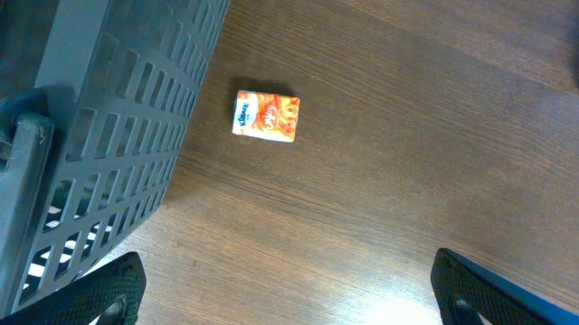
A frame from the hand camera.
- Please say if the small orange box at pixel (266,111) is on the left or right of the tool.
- Left.
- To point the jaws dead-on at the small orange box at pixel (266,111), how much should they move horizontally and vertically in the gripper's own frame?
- Left: 2.8 cm, then down: 2.6 cm.
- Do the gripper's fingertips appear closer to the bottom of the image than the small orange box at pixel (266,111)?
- Yes.
